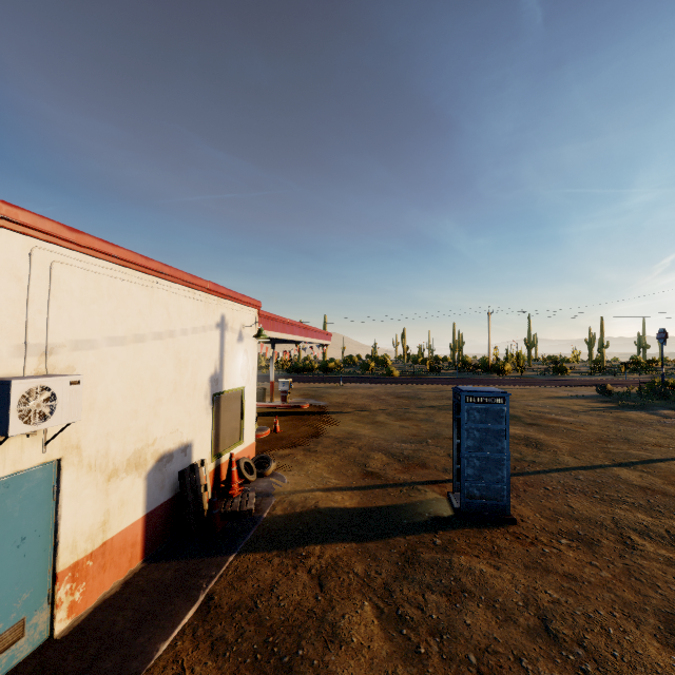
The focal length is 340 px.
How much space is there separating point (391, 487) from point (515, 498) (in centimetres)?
297

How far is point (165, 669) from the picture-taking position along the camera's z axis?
12.3 ft

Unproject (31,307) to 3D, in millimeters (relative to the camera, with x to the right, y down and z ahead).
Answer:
(-3472, -341, 3824)

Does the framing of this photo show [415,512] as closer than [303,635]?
No

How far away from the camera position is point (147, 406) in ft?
18.6

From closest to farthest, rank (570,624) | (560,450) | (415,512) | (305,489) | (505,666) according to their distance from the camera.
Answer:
(505,666) → (570,624) → (415,512) → (305,489) → (560,450)

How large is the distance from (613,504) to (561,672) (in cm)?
573

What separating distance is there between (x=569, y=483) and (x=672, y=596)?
14.3ft

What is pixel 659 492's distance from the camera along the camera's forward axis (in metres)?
8.57

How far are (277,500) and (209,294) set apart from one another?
5.07 m

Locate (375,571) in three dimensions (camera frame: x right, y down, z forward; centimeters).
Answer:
(63, 382, 551)

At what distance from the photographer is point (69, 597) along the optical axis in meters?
4.31

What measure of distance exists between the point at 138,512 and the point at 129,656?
6.54 ft

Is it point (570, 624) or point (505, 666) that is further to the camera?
point (570, 624)

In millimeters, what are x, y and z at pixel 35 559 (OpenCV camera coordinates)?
(-3548, 2607, 3963)

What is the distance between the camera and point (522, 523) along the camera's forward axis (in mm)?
7043

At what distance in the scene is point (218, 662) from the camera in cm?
389

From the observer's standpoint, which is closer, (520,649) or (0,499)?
(0,499)

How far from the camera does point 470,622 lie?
4.46 m

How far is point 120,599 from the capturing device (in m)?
4.79

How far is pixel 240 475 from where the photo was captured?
8.67 meters

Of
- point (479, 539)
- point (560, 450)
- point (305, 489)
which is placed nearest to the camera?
point (479, 539)

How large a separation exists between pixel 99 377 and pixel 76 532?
2.01 meters
